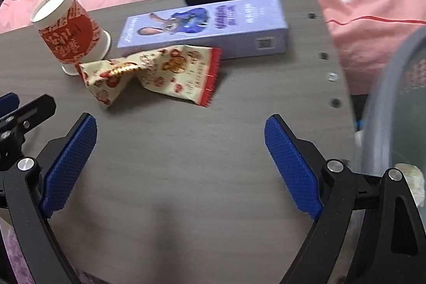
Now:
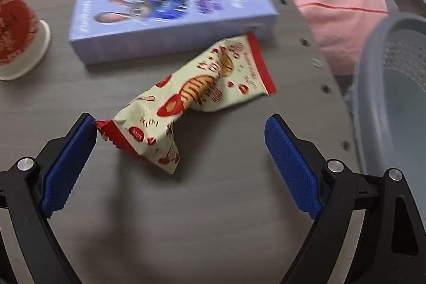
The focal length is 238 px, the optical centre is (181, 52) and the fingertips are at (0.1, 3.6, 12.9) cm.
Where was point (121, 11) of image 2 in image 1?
[157, 26]
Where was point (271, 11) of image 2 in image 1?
[281, 25]
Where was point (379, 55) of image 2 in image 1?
[399, 68]
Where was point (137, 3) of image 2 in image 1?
[170, 20]
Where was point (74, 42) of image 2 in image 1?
[120, 49]
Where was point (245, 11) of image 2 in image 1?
[255, 25]
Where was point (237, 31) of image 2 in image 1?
[252, 43]
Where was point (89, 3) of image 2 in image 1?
[136, 20]
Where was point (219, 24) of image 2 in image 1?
[231, 37]
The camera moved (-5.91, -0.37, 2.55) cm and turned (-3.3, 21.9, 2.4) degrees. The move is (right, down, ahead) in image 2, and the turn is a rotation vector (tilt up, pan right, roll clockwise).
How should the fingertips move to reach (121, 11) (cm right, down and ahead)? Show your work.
Match in image 1: (157, 26)
Lens distortion: small
Corrected for the turn = (157, 26) rotated by (3.3, -21.9, -2.4) degrees = (54, 11)
Parallax in x = 54 − 121 = -67 px
Pixels from centre = 54 − 181 = -127 px
Depth = (focal length × move right − pixels from centre × move ahead) ÷ parallax = (238 × (-5.91) − (-127) × 2.55) ÷ (-67) = (-1406.58 − (-323.85)) ÷ (-67) = -1082.73 ÷ (-67) = 16.2 cm
Right of the camera = (x − centre x) × depth ÷ focal length = (121 − 181) × 16.2 ÷ 238 = -4.1 cm
Down from the camera = (y − centre y) × depth ÷ focal length = (11 − 52) × 16.2 ÷ 238 = -2.8 cm
From the fingertips = (right, down, depth) − fingertips = (-4.1, -2.8, 16.2) − (0.1, 3.6, 12.9) = (-4.2, -6.4, 3.3) cm
If I closed now, would that point be between the fingertips? no
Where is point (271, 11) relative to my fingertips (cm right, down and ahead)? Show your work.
Match in image 1: (281, 25)
Lens distortion: small
Corrected for the turn = (281, 25) rotated by (3.3, -21.9, -2.4) degrees = (184, 11)
Parallax in x = 184 − 271 = -87 px
Pixels from centre = 184 − 181 = 3 px
Depth = (focal length × move right − pixels from centre × move ahead) ÷ parallax = (238 × (-5.91) − 3 × 2.55) ÷ (-87) = (-1406.58 − 7.65) ÷ (-87) = -1414.23 ÷ (-87) = 16.3 cm
Right of the camera ≈ 6.6 cm
Down from the camera ≈ -3.0 cm
From the fingertips = (right, down, depth) − fingertips = (6.6, -3.0, 16.3) − (0.1, 3.6, 12.9) = (6.5, -6.6, 3.4) cm
If I closed now, would that point be between the fingertips? no
